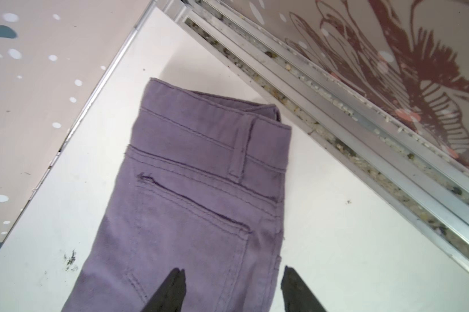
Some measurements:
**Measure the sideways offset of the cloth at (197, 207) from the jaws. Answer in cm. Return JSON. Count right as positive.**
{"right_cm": -3.4}

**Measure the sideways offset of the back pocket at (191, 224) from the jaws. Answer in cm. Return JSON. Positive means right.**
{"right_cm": -4.0}

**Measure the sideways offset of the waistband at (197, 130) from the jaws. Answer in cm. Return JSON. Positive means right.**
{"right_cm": -3.4}

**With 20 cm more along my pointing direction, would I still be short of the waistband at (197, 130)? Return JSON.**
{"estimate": false}

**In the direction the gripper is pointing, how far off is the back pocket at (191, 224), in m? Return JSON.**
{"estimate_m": 0.078}

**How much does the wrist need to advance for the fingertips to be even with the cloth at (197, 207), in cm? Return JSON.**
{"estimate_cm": 8.3}

